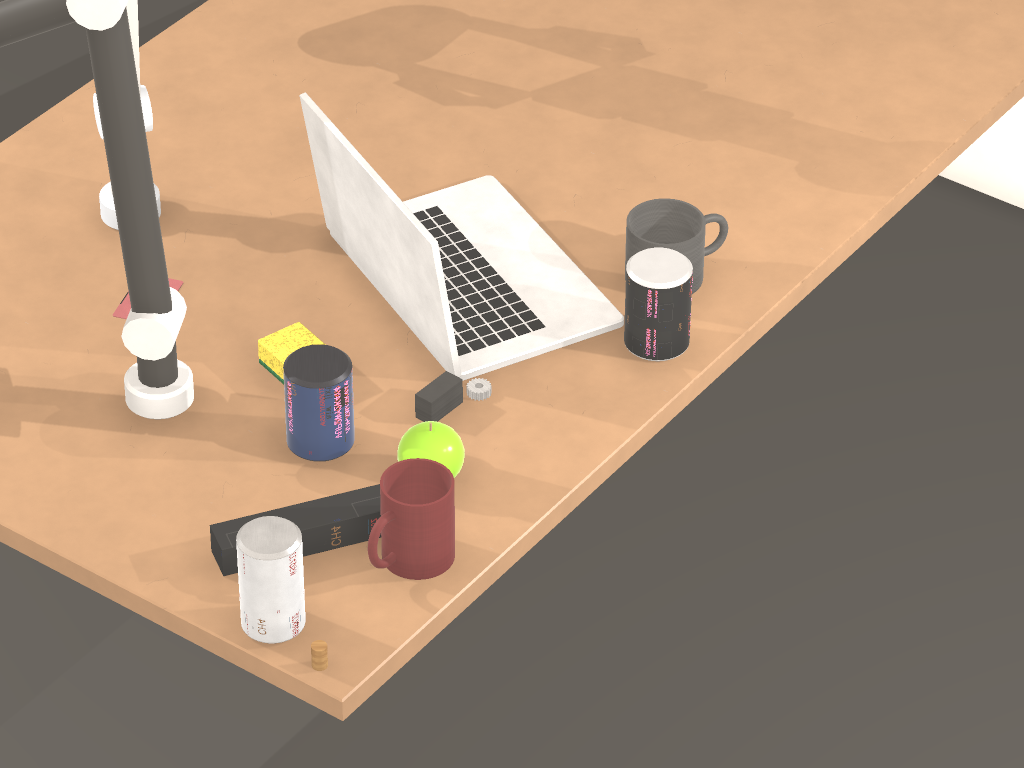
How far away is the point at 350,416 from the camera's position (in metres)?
3.887

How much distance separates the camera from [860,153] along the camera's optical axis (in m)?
4.357

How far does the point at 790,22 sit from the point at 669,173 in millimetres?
370

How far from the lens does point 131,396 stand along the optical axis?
3.948 meters

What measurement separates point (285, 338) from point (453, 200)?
346mm

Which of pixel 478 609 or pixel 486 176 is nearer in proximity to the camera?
pixel 486 176

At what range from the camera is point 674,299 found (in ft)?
13.076

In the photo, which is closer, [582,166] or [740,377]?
[582,166]

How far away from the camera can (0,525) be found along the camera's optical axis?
12.546ft

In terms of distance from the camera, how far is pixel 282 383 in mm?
4005

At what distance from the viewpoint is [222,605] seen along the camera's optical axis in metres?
3.722

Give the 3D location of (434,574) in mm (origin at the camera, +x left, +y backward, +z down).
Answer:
(81, -3755, 199)

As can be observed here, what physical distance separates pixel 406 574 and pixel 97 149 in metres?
0.866

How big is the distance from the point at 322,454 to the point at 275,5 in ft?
2.998

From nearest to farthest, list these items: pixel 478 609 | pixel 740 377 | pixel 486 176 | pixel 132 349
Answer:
pixel 132 349 < pixel 486 176 < pixel 478 609 < pixel 740 377

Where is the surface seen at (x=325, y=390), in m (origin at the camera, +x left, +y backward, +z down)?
(0.199, -3.836, 0.007)

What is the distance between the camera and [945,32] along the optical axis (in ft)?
14.975
